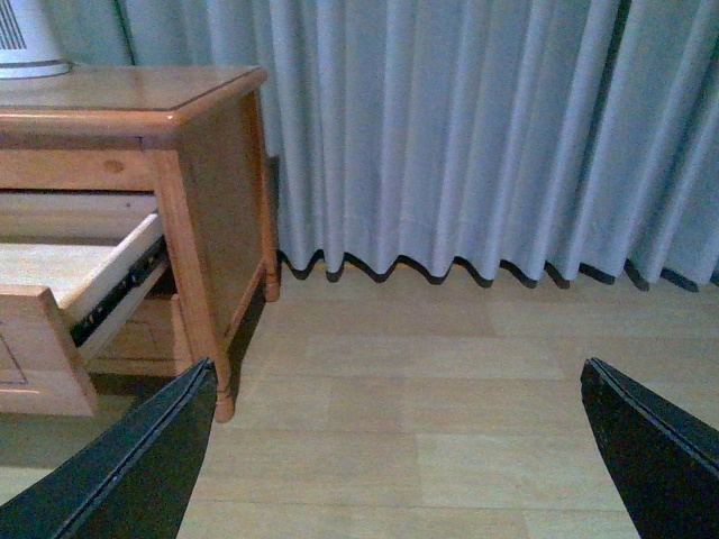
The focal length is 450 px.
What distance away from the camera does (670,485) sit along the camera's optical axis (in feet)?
0.249

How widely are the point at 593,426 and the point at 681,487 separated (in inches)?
0.90

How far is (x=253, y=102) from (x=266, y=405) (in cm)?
53.0

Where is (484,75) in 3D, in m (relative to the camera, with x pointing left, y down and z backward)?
(-0.250, -0.399, -0.892)

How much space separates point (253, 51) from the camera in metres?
0.886

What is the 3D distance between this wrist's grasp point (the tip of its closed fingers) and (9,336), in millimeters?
388

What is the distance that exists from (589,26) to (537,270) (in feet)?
1.723

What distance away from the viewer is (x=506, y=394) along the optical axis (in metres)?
0.812

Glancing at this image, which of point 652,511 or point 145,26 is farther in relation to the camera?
point 145,26

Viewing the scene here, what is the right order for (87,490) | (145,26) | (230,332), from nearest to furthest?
(87,490)
(230,332)
(145,26)

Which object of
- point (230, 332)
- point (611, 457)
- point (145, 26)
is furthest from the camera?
point (145, 26)

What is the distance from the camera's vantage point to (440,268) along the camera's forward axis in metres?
1.103

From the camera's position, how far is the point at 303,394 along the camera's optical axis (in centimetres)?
80.2

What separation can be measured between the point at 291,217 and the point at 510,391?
1.949 ft

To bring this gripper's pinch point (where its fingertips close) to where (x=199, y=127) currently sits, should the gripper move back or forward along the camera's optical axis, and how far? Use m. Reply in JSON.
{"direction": "forward", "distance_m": 0.446}

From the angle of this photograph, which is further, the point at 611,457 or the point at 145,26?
the point at 145,26

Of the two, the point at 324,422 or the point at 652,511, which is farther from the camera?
the point at 324,422

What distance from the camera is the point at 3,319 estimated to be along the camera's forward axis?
34.9 centimetres

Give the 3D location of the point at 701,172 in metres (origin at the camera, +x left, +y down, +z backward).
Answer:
(-0.738, -0.221, -0.956)

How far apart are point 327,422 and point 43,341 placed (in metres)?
0.482

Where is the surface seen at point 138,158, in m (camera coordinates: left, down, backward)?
(0.239, -0.126, -0.481)

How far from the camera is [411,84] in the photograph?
35.13 inches

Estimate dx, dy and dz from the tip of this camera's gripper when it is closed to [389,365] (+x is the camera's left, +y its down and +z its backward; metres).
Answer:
(-0.050, 0.156, -0.778)

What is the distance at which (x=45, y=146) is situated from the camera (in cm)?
47.9

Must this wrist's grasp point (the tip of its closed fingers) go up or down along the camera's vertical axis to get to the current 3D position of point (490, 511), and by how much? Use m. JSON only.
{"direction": "down", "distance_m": 0.309}

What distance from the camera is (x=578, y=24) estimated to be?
0.826 metres

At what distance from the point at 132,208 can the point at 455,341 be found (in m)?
0.667
